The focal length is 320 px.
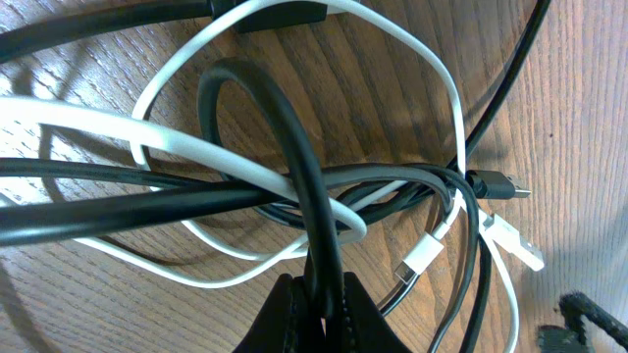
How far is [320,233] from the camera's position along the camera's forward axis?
0.218ft

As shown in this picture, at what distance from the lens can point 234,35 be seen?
94mm

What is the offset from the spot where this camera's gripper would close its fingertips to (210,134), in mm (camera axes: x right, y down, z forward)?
(-32, -47, 3)

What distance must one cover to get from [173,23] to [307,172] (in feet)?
0.197

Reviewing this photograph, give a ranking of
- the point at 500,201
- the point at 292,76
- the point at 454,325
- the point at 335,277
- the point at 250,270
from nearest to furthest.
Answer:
the point at 335,277 → the point at 292,76 → the point at 250,270 → the point at 500,201 → the point at 454,325

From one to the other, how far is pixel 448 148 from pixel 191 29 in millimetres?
118

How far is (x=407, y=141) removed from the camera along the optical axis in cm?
13.8

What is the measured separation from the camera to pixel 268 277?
5.61 inches

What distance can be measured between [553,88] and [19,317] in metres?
0.246

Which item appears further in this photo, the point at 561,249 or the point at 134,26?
the point at 561,249

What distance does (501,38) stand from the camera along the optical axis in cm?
13.3

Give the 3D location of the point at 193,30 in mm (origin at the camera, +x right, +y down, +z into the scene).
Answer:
(-35, -41, 89)

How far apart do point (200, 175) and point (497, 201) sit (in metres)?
0.165

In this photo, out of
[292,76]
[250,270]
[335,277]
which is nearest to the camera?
[335,277]

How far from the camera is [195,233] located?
0.116 meters

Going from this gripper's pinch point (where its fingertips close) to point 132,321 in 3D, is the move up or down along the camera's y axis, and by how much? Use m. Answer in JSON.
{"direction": "down", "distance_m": 0.024}

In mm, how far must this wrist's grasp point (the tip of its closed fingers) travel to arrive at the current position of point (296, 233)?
42

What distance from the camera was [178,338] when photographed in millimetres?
139

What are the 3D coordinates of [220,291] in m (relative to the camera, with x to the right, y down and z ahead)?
(-0.041, 0.049, 0.136)

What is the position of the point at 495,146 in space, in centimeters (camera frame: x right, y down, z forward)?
(9.1, -1.6, 16.2)

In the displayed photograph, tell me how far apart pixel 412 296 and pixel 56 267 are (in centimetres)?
17.7

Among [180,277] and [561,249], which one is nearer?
[180,277]

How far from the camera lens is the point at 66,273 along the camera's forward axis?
107 millimetres

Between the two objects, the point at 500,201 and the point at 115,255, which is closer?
the point at 115,255

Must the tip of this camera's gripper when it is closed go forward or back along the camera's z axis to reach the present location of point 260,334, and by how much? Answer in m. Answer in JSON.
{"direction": "back", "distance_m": 0.035}

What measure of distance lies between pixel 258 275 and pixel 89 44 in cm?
10.2

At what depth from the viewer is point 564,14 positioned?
14.1cm
